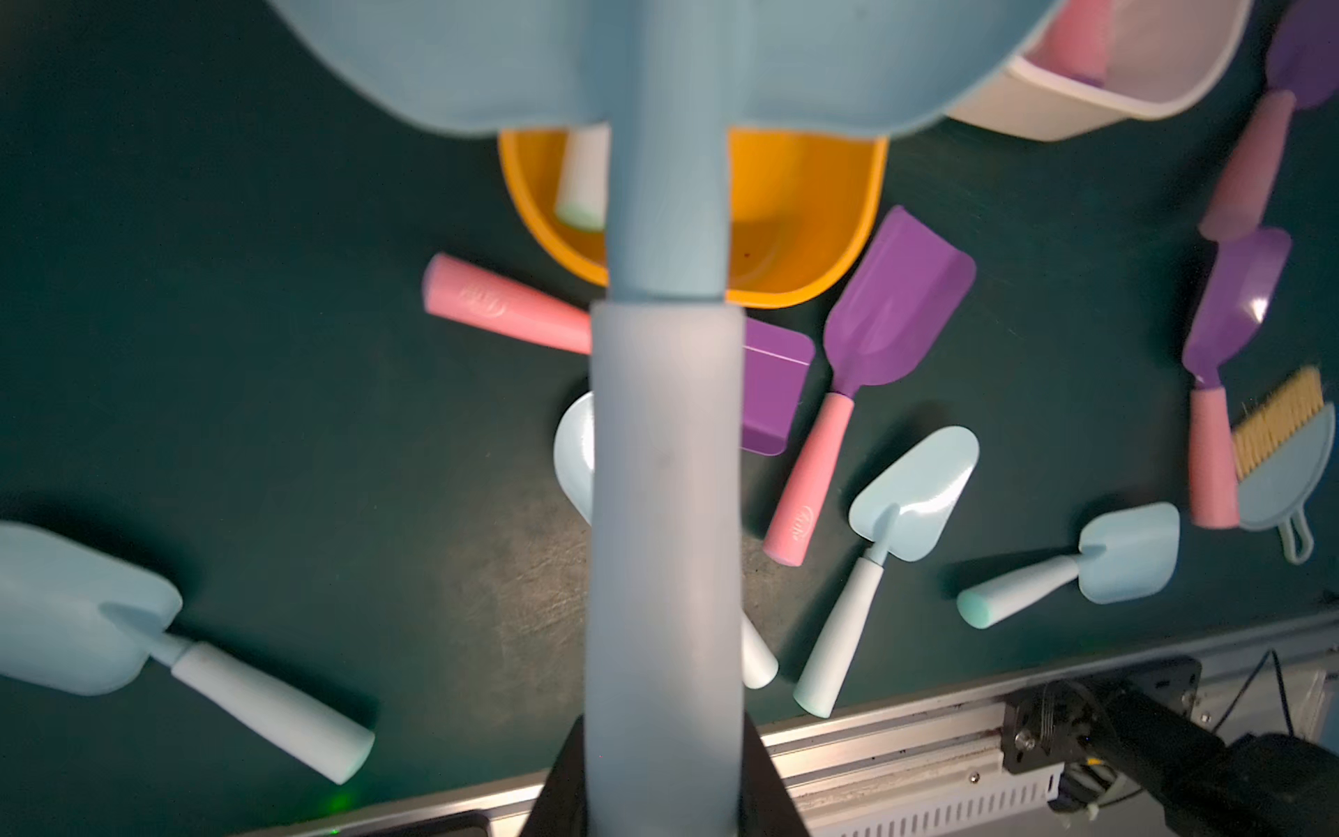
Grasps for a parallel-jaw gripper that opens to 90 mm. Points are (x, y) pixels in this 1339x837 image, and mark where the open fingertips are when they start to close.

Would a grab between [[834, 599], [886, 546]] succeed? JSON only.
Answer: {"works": false, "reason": "too_narrow"}

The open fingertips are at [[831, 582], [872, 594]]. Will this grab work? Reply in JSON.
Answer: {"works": true}

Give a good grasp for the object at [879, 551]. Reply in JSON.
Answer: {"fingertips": [[831, 564], [888, 581]]}

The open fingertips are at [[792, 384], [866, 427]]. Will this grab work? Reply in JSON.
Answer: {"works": true}

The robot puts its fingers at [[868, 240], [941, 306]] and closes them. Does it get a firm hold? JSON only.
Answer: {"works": false, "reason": "finger_hits_object"}

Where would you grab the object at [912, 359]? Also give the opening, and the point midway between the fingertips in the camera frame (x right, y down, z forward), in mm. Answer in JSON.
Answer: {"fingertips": [[794, 363], [870, 421]], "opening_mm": 67, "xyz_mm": [108, -27, 296]}

